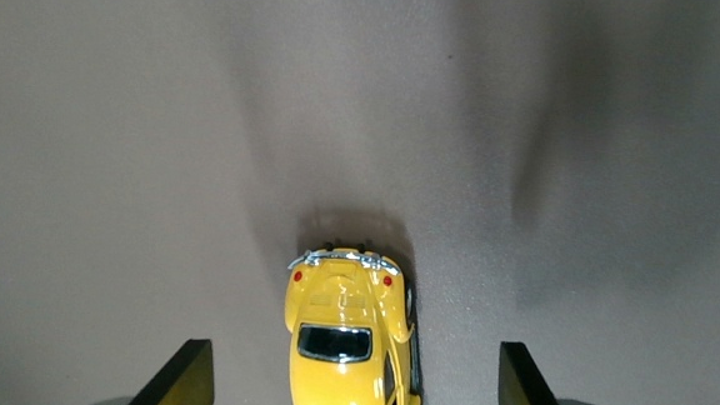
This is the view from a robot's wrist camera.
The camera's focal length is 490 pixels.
### Robot, is the yellow beetle car at (355, 376) under 2 centimeters from your finger tips? (yes/no)
yes

